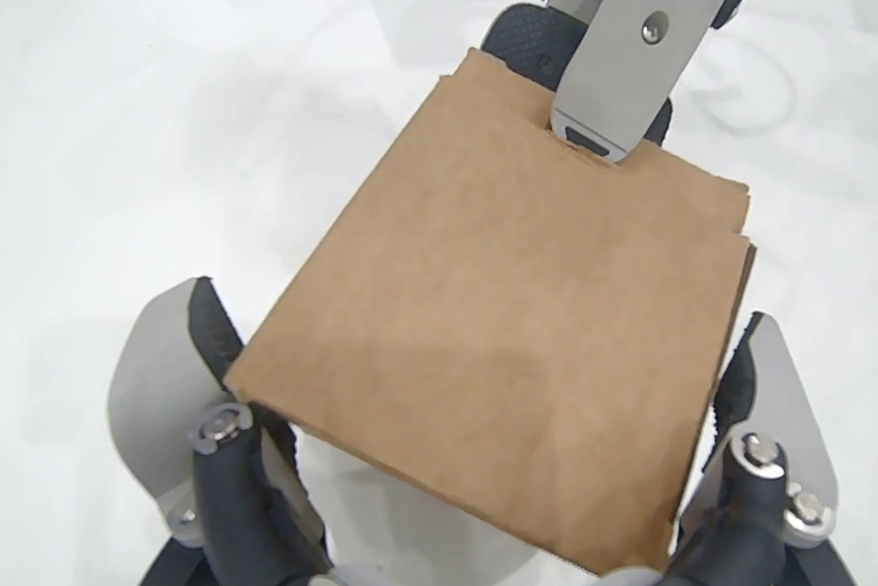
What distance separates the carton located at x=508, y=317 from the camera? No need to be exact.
That's 0.09 metres.
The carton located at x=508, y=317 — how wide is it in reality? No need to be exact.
0.08 metres or so.
